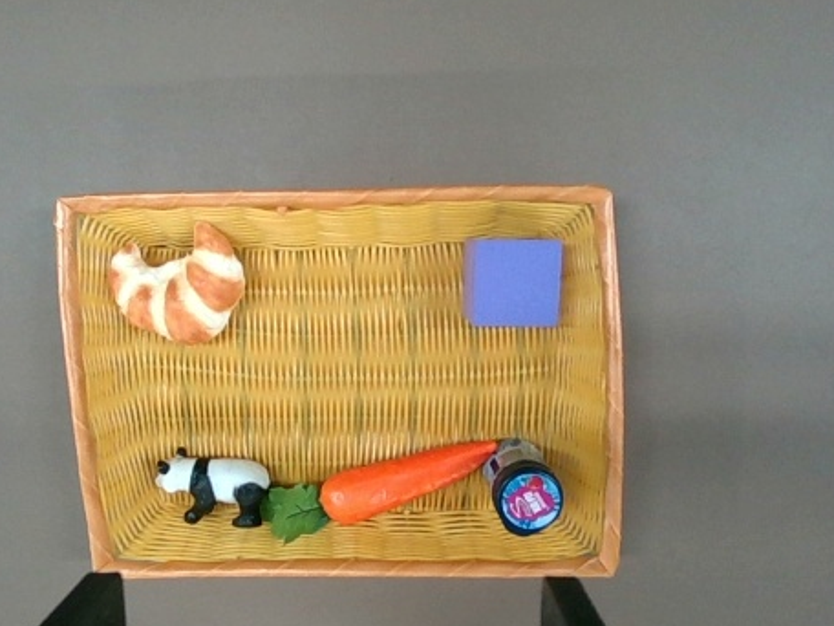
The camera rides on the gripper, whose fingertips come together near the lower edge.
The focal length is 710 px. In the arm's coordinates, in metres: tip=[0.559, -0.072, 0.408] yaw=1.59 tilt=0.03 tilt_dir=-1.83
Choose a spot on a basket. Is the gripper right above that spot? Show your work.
Basket: pixel (348, 361)
Going straight down, the gripper lands at: (377, 386)
Offset right in the picture ≈ -0.023 m
Offset up in the picture ≈ 0.020 m
Picture right, in the arm's axes = (cos(yaw), sin(yaw)) = (cos(1.59), sin(1.59)) = (-0.019, 1.000)
Picture up, in the arm's axes = (-sin(yaw), cos(yaw)) = (-1.000, -0.019)
Move = offset right · picture right + offset up · picture up = -0.023 · (-0.019, 1.000) + 0.020 · (-1.000, -0.019) = (-0.020, -0.023) m
New position = tip + move = (0.559, -0.072) + (-0.020, -0.023) = (0.539, -0.095) m
Length of the move = √((-0.020)² + (-0.023)²) = 0.030 m
Lined up (within 0.02 m)? 0.030 ≥ 0.02, so no
